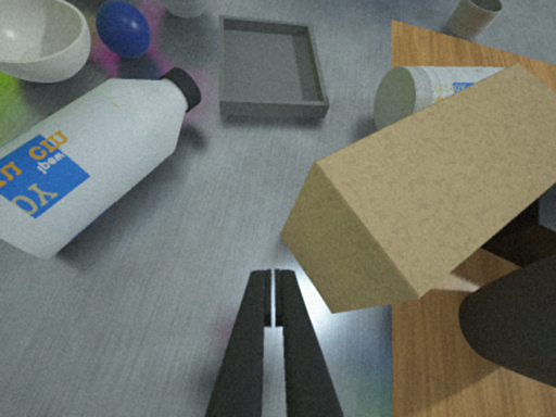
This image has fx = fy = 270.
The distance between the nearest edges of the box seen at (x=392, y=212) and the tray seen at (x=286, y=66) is 8 centimeters.
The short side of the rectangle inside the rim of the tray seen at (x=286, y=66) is 9 centimeters.
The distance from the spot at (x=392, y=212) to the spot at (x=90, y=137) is 16 centimeters.
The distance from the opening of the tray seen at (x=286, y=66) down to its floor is 1 centimeter.
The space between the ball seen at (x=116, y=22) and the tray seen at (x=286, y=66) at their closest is 6 centimeters.
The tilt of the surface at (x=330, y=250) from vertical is 0°.
